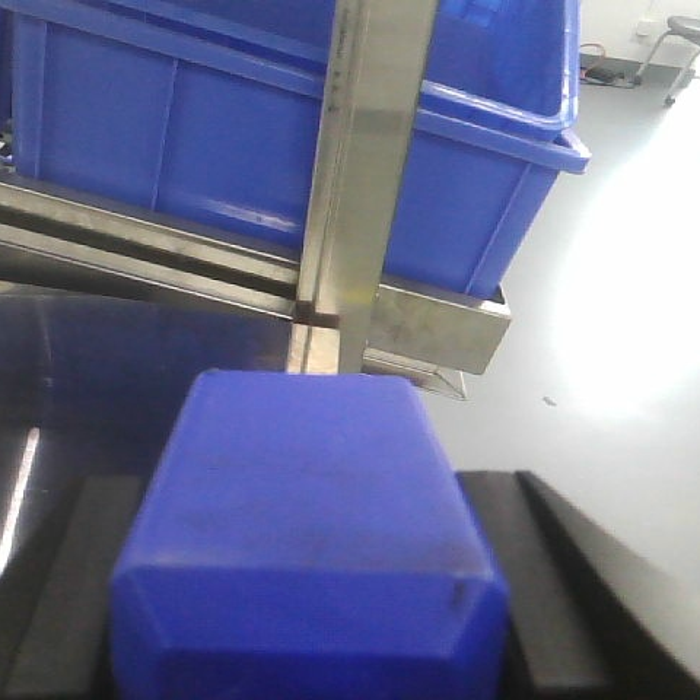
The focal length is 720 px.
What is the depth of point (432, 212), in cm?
60.9
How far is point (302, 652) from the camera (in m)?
0.07
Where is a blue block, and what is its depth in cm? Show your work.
Position in the image: (305, 560)
Edges: (130, 535), (481, 535)
Size in the image = 481 - 130 = 351 px
Actual size: about 4.1 cm
Depth = focal length * actual size / size in the image = 720 * 4.1 / 351 = 8.4 cm
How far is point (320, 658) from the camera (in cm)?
7.3
